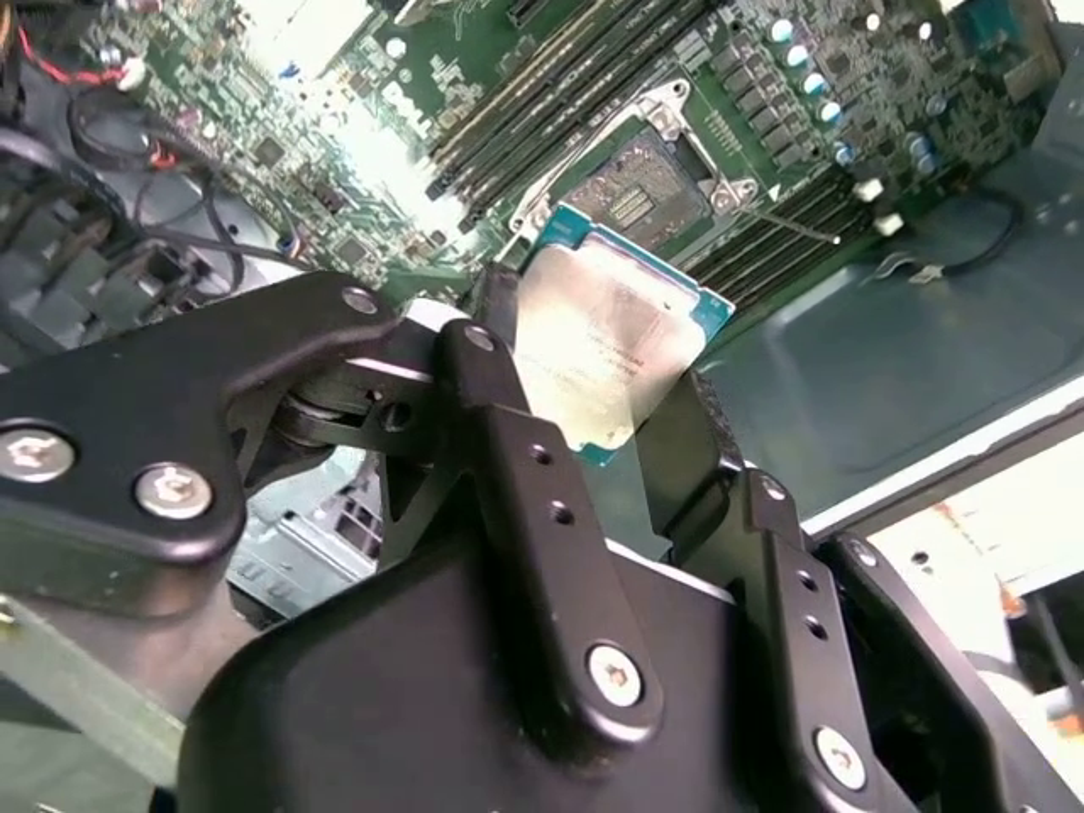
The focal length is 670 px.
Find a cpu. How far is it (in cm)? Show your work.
Location: (612, 346)
Endpoints: (516, 291), (671, 387)
Size in pixels = sqrt((671 - 516)^2 + (387 - 291)^2) = 182 px
True size ≈ 4.3 cm
Distance from the camera = focal length * true size / size in pixels = 670 * 4.3 / 182 = 15.8 cm
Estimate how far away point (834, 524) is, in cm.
22.6
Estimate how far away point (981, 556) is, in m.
0.449
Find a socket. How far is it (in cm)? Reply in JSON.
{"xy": [652, 180], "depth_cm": 31.2}
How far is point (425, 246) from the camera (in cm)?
33.6
